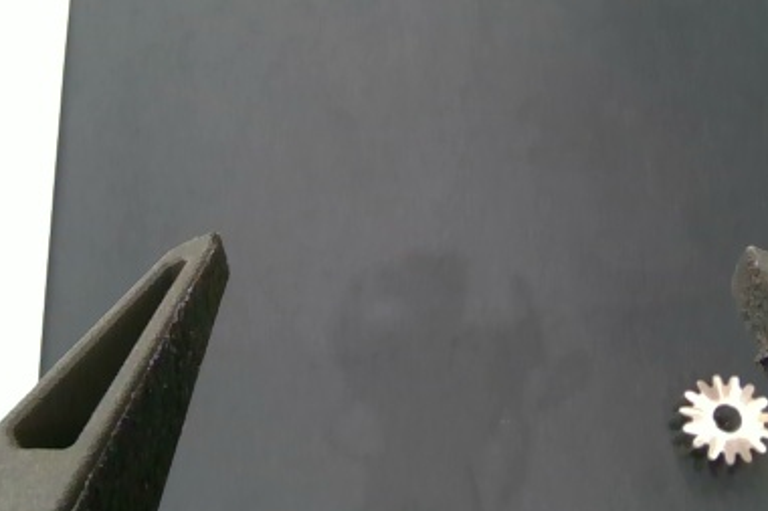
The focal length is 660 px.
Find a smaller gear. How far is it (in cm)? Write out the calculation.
Pixel: (730, 423)
Endpoints: (711, 379), (741, 457)
Size in pixels = √((741 − 711)² + (457 − 379)²) = 84 px
Actual size ≈ 4.5 cm
Distance from the camera = focal length × actual size / size in pixels = 660 × 4.5 / 84 = 35.4 cm
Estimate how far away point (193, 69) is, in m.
0.55
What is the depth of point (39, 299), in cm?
46.6
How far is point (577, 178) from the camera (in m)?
0.48
